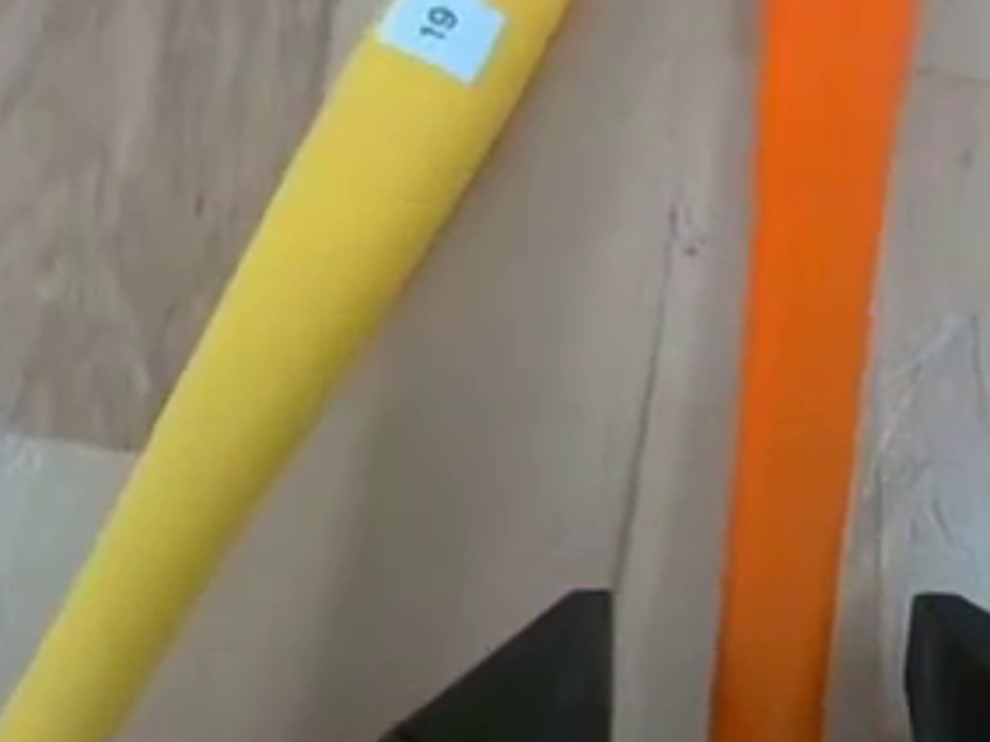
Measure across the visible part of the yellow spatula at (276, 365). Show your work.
Actual size ≈ 1.3 cm
Edge pixels: (210, 326), (327, 396)
Size in pixels = √((327 - 210)² + (396 - 326)²) = 136 px
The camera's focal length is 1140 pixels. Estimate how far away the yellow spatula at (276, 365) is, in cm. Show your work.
Distance from the camera = focal length · actual size / size in pixels = 1140 · 1.3 / 136 = 10.9 cm
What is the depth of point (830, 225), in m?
0.117
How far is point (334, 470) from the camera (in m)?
0.128
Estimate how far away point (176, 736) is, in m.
0.126
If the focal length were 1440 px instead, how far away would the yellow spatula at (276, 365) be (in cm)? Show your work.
Distance from the camera = focal length · actual size / size in pixels = 1440 · 1.3 / 136 = 13.8 cm
